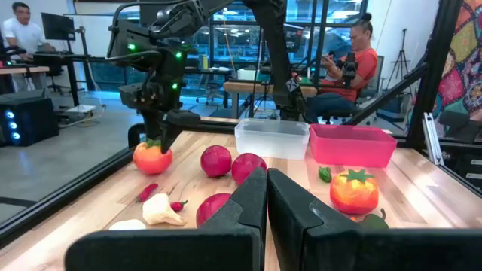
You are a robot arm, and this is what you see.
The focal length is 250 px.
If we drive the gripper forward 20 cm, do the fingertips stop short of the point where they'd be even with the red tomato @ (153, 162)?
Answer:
yes
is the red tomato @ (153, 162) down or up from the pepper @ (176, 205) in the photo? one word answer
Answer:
up
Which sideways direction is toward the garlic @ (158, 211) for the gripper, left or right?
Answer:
left
